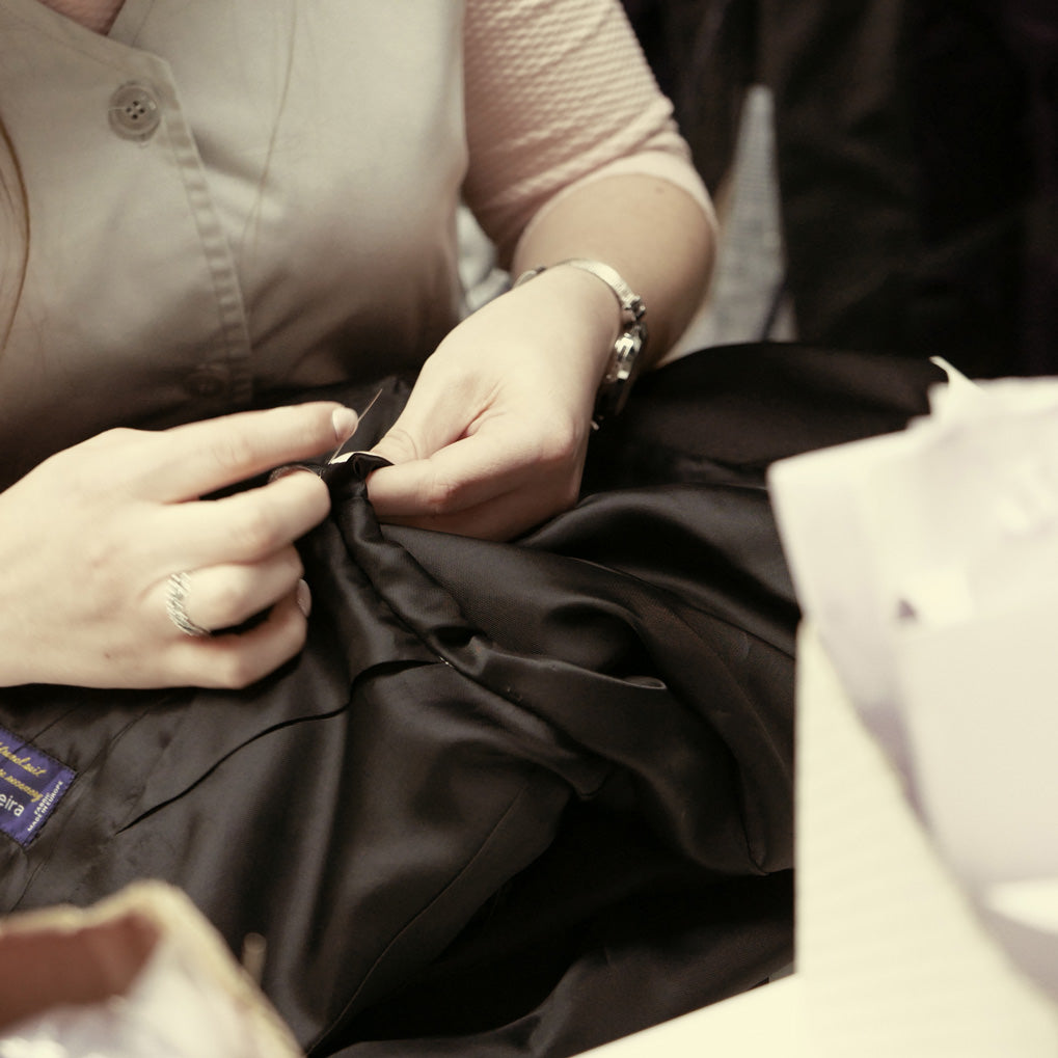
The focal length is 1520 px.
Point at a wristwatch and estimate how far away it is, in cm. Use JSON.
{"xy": [624, 340], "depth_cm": 54.4}
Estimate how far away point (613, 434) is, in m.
0.533
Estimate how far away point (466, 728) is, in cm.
40.7
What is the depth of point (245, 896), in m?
0.408
